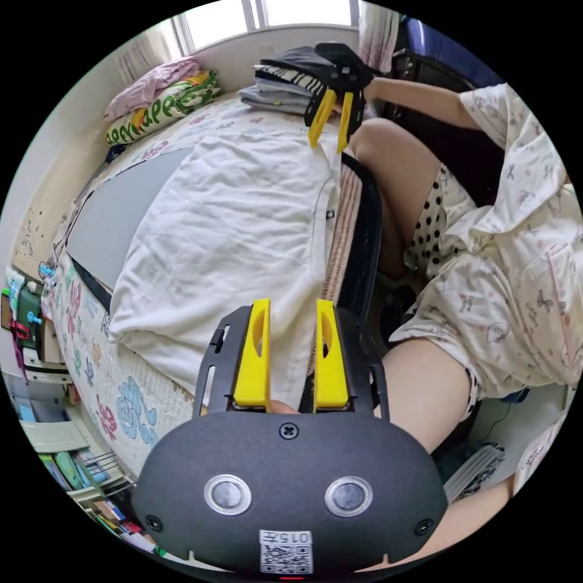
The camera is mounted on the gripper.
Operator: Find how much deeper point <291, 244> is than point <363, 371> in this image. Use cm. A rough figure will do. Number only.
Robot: 19
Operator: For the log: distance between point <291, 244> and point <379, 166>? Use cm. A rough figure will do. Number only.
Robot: 33
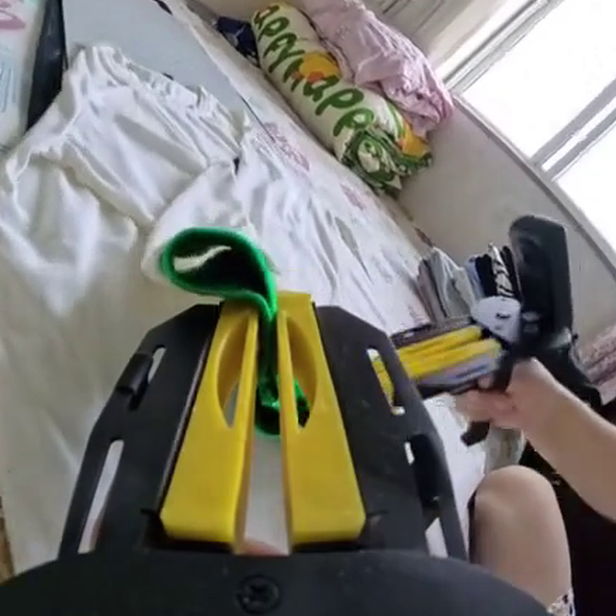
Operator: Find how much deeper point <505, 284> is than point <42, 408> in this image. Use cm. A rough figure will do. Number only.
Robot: 74
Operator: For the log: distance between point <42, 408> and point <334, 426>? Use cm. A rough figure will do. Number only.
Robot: 19
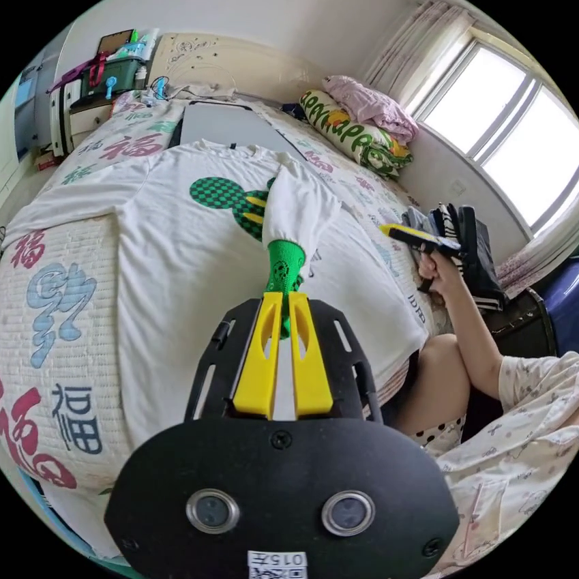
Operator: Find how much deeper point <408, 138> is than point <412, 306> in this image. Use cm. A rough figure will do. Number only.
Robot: 63
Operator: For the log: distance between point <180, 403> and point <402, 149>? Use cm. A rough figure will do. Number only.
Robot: 203
